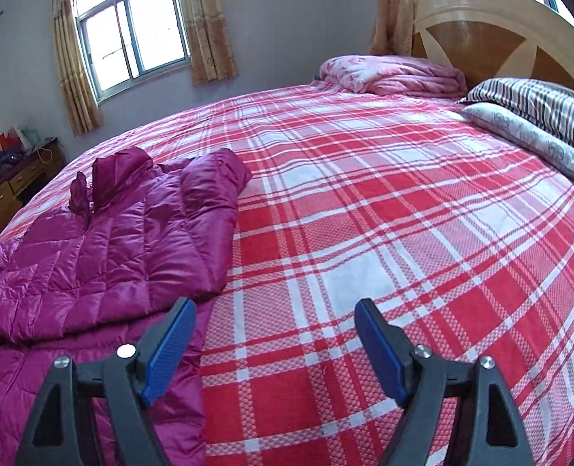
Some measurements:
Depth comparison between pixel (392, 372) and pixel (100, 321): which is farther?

pixel (100, 321)

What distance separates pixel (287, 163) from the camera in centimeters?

31.9 centimetres

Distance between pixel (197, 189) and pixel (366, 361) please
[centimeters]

18.1 centimetres

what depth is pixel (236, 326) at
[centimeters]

14.2 centimetres

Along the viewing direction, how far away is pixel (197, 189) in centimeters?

20.1 centimetres

